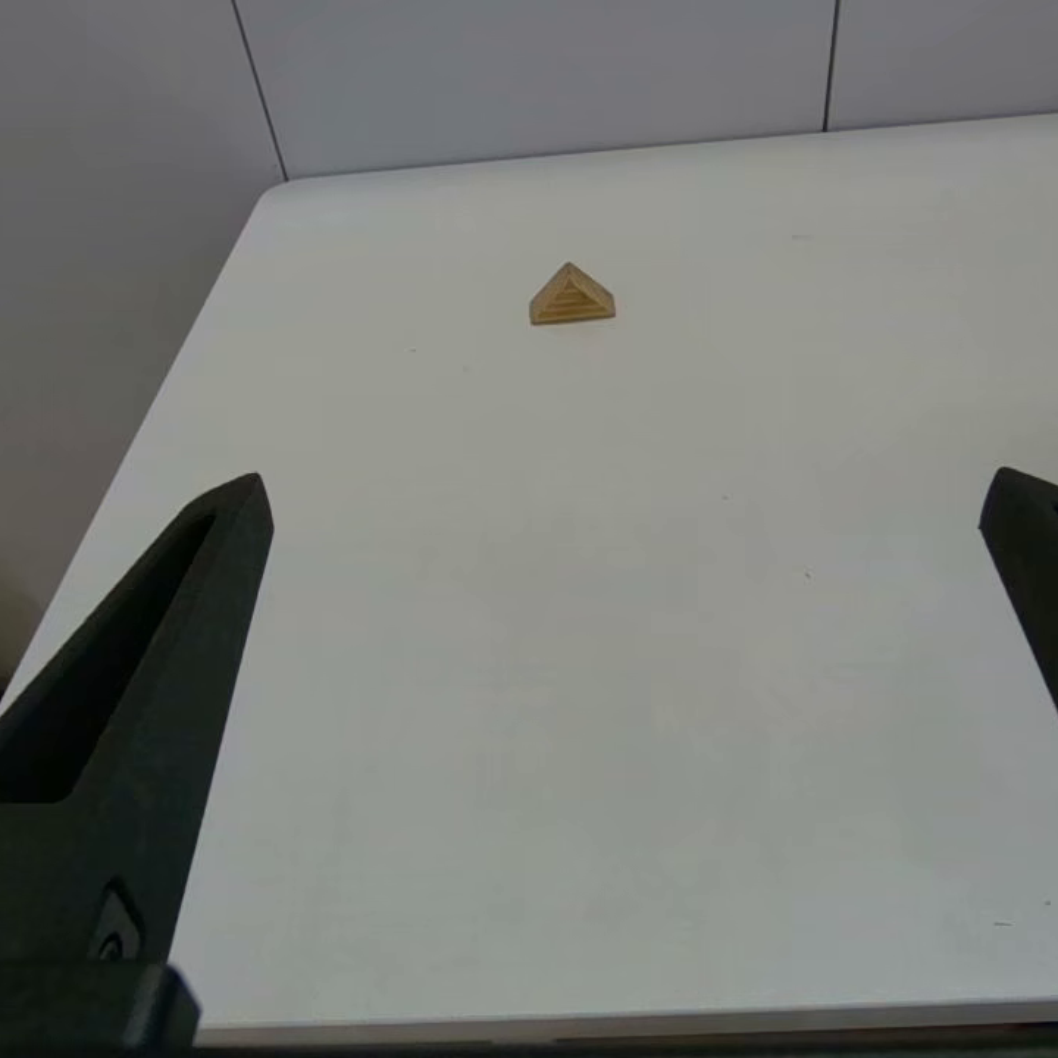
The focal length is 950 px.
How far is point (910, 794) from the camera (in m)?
0.311
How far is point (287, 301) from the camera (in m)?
0.573
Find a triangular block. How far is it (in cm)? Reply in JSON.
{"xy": [573, 299], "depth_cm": 52.5}
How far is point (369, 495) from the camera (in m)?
0.441
